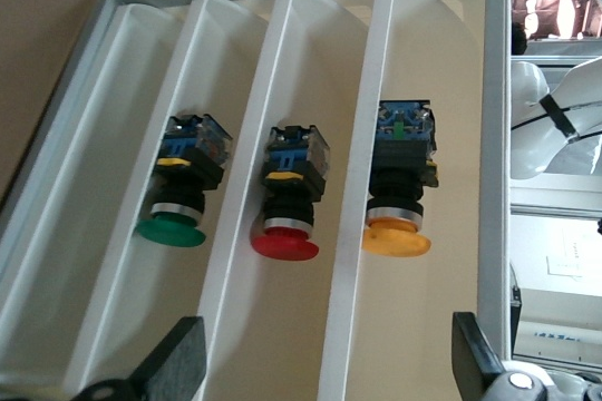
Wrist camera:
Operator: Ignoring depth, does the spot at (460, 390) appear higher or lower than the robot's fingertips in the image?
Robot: lower
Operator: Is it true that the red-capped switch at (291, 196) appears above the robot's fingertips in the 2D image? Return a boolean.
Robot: true
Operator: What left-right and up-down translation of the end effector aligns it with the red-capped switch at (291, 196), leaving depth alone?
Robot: left by 2.8 cm, then up by 3.4 cm
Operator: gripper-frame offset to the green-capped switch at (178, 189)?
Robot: left by 9.5 cm, then up by 3.8 cm, then forward by 9.2 cm
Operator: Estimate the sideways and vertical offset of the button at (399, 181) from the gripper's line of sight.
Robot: right by 3.2 cm, then up by 4.7 cm
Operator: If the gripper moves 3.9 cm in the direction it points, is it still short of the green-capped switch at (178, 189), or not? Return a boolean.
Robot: true
